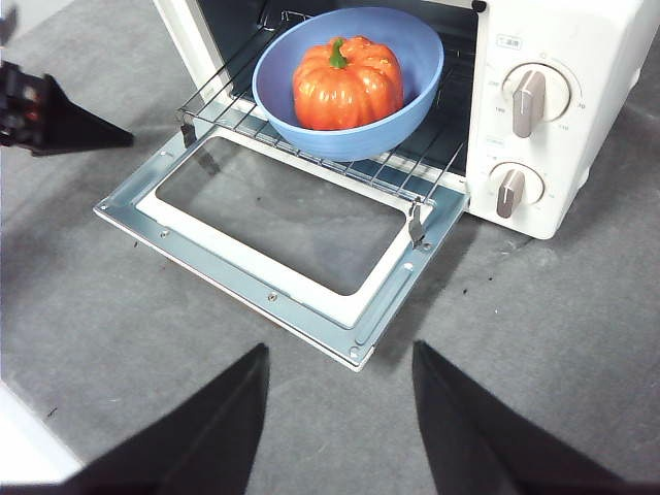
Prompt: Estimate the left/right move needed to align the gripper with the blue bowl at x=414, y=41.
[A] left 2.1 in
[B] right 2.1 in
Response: B

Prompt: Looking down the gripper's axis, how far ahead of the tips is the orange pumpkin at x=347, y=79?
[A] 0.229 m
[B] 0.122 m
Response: A

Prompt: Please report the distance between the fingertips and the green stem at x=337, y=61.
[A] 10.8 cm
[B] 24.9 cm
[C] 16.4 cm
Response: B

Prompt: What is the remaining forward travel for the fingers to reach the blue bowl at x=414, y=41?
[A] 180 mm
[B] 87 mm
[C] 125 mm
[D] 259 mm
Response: D

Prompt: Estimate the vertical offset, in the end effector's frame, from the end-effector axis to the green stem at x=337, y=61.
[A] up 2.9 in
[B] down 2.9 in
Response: A

